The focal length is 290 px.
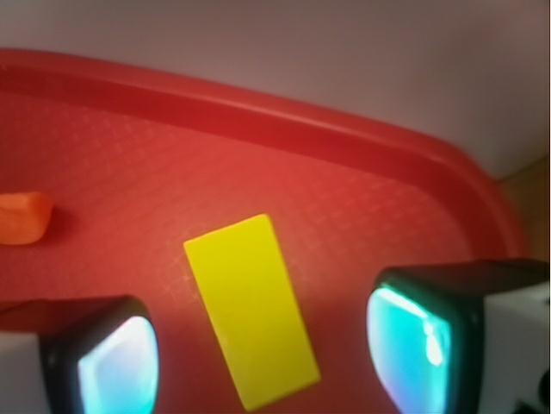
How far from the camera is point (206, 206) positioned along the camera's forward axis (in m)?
0.126

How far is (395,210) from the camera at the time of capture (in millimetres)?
130

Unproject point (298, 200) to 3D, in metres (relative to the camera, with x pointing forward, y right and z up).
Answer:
(0.129, 0.017, 0.005)

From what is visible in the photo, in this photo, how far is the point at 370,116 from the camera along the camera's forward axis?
0.415 ft

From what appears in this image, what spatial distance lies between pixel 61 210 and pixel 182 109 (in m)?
0.071

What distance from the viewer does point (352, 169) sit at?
5.27 inches

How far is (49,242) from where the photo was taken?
118 millimetres

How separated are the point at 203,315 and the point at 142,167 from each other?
0.235 feet

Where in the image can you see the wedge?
(251,309)

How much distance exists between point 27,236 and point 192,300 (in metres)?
0.074

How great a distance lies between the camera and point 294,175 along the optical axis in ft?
0.434

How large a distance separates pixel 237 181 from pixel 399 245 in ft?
0.259

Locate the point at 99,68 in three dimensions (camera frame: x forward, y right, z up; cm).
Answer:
(13.1, -7.9, 6.9)

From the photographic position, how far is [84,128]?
0.134 meters

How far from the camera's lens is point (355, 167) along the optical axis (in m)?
0.134
